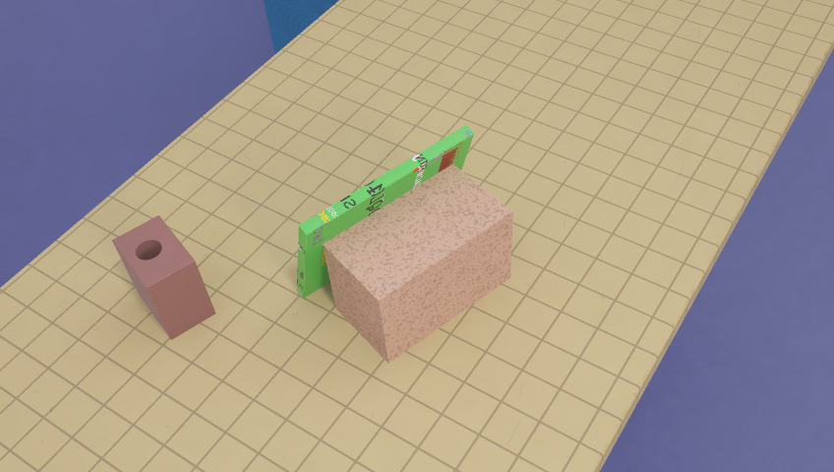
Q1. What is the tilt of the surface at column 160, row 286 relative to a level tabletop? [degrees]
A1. 89°

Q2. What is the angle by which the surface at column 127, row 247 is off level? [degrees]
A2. 0°

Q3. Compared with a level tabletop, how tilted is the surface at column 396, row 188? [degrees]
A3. 72°

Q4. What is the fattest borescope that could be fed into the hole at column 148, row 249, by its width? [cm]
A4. 2.1 cm

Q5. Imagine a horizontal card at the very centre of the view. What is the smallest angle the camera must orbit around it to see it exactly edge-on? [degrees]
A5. 49°

